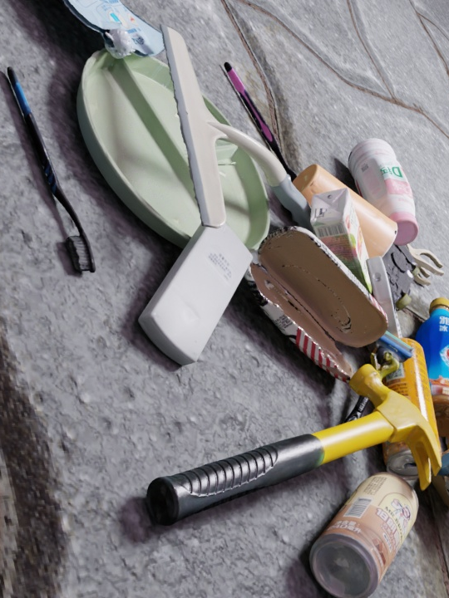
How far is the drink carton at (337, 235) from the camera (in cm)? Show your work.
Edges: (343, 188), (372, 293)
Physical size across the view ≈ 11.9 cm
Size in pixels = √((372 − 343)² + (293 − 188)²) = 109 px
Focal length ≈ 760 px
Distance from the camera = focal length × physical size ÷ size in pixels = 760 × 11.9 ÷ 109 = 83.0 cm
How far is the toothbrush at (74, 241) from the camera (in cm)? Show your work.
Edges: (13, 68), (84, 272)
Physical size across the view ≈ 16.5 cm
Size in pixels = √((84 − 13)² + (272 − 68)²) = 216 px
Distance from the camera = focal length × physical size ÷ size in pixels = 760 × 16.5 ÷ 216 = 58.1 cm
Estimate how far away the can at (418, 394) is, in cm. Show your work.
Edges: (413, 339), (409, 481)
Physical size across the view ≈ 14.9 cm
Size in pixels = √((413 − 409)² + (481 − 339)²) = 142 px
Distance from the camera = focal length × physical size ÷ size in pixels = 760 × 14.9 ÷ 142 = 79.7 cm
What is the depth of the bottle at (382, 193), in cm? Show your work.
Edges: (361, 141), (410, 243)
Physical size across the view ≈ 14.9 cm
Size in pixels = √((410 − 361)² + (243 − 141)²) = 113 px
Distance from the camera = focal length × physical size ÷ size in pixels = 760 × 14.9 ÷ 113 = 100.2 cm
